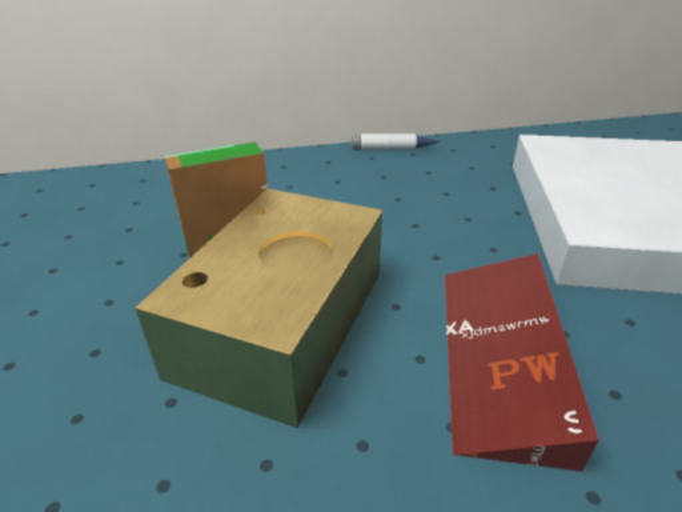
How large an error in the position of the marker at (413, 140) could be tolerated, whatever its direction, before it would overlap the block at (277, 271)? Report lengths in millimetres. 181
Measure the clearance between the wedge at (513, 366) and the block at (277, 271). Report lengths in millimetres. 42
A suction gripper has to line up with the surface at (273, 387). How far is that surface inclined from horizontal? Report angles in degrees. 90
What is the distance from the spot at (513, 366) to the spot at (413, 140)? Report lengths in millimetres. 289
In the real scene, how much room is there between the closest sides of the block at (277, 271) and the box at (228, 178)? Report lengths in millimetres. 4
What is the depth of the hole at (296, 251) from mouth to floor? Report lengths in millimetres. 3
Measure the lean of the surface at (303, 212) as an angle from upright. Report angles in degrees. 90
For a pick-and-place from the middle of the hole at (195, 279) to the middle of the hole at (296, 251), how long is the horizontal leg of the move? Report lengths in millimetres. 52
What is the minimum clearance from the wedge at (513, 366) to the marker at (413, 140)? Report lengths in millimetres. 199
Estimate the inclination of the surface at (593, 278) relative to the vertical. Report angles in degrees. 0
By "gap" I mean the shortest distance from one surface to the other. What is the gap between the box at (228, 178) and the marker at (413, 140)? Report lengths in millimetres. 164
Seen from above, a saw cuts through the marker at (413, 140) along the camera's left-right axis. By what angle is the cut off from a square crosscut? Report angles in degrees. 89
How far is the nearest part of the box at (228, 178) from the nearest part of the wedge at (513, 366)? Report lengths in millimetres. 120
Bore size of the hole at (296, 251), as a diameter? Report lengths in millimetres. 39
